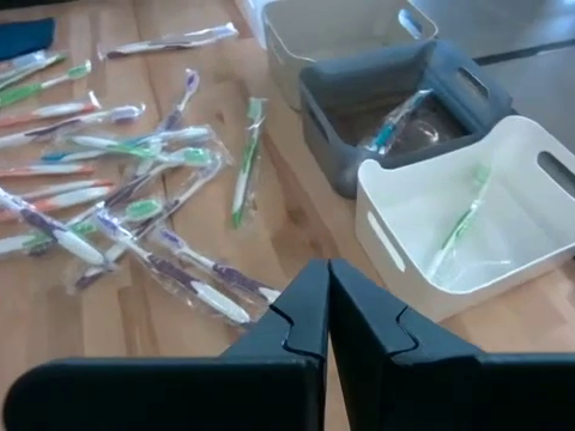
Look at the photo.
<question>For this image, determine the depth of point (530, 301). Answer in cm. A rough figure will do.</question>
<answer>34 cm.</answer>
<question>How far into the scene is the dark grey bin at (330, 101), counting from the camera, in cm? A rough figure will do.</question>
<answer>45 cm.</answer>
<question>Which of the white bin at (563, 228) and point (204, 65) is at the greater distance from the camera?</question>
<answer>Point (204, 65).</answer>
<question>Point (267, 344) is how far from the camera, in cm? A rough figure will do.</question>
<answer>6 cm.</answer>
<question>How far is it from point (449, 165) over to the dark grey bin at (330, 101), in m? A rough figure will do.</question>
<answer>0.16 m.</answer>
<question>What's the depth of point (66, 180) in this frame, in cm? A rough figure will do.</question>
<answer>42 cm.</answer>
